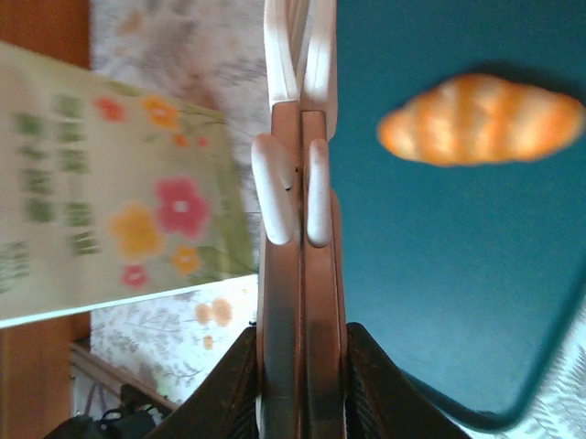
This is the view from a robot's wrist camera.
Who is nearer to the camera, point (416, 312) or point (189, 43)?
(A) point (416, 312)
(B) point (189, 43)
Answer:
A
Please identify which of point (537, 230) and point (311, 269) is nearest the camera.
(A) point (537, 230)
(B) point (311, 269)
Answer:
B
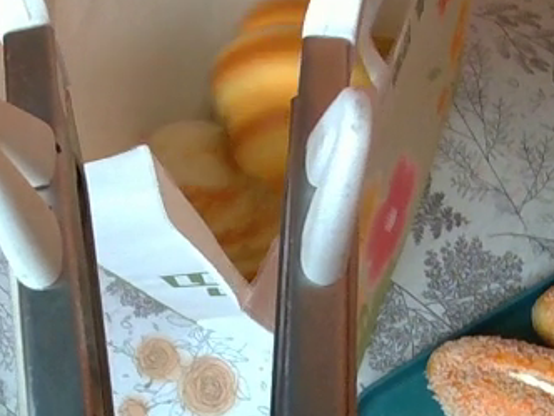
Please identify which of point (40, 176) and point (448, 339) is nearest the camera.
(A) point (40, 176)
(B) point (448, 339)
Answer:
A
